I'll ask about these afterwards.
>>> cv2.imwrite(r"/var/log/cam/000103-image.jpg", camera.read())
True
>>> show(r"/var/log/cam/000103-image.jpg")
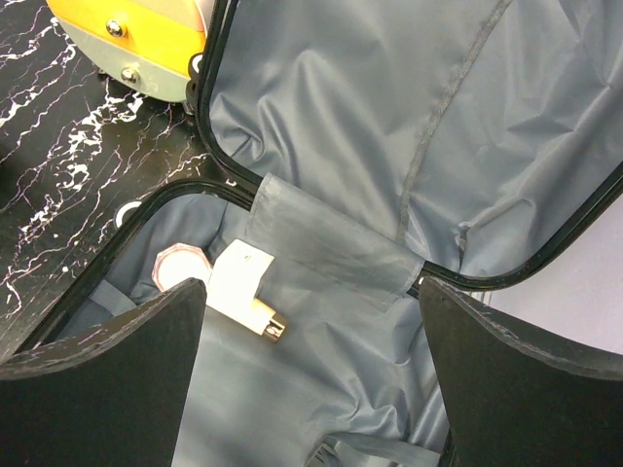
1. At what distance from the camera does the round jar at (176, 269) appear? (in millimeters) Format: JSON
{"estimate_mm": 442}
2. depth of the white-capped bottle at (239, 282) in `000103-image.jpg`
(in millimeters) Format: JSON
{"estimate_mm": 447}
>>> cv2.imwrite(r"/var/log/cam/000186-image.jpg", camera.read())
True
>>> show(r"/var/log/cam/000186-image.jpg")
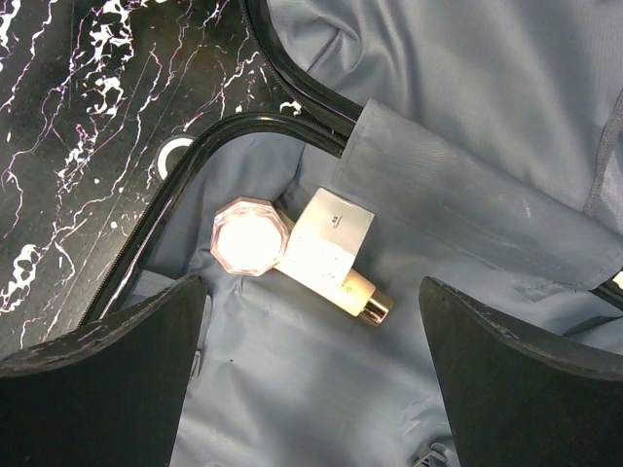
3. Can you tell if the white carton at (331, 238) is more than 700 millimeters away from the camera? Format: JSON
{"estimate": false}
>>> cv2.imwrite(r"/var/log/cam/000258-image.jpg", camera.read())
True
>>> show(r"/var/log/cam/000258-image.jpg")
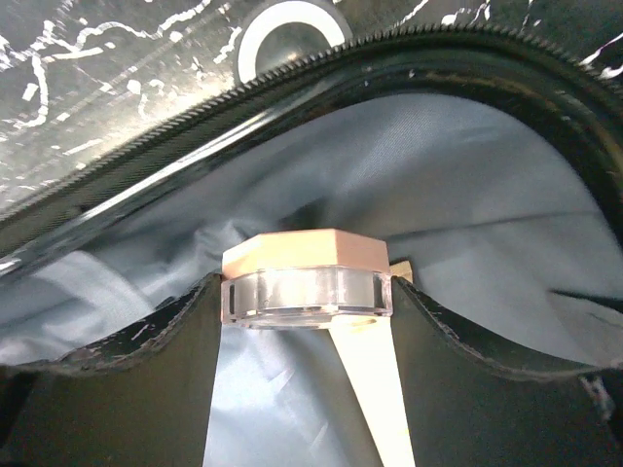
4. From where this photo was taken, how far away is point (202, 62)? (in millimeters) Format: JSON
{"estimate_mm": 209}
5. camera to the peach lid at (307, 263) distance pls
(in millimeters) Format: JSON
{"estimate_mm": 125}
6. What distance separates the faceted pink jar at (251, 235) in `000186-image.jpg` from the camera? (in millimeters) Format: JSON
{"estimate_mm": 323}
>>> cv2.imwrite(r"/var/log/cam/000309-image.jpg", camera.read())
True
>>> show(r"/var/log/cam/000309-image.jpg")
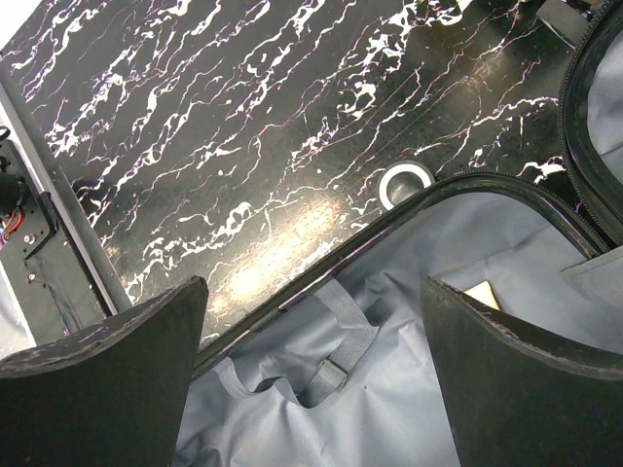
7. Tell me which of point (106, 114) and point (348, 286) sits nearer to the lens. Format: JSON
{"estimate": "point (348, 286)"}
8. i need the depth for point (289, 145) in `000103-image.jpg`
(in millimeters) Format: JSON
{"estimate_mm": 451}
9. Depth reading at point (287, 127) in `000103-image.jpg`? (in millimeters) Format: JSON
{"estimate_mm": 448}
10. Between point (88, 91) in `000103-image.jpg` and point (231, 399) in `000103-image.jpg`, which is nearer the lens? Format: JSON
{"estimate": "point (231, 399) in `000103-image.jpg`"}
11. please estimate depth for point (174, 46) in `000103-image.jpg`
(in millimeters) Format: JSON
{"estimate_mm": 468}
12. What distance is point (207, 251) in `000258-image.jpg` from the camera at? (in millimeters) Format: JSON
{"estimate_mm": 189}
